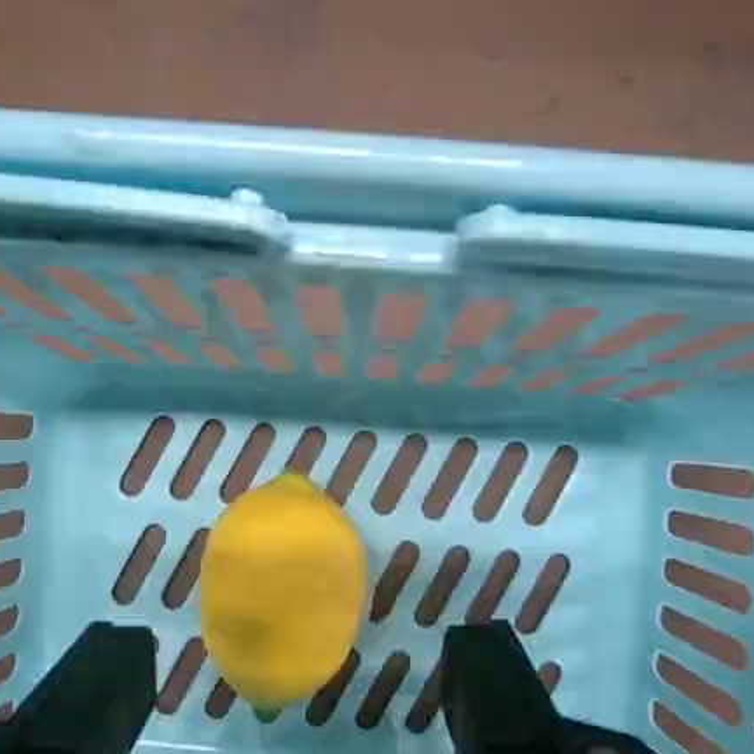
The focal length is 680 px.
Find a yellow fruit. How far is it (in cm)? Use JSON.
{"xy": [281, 587], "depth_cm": 23.4}
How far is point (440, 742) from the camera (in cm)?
29.0
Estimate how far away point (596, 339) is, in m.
0.178
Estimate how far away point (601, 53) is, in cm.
29.4
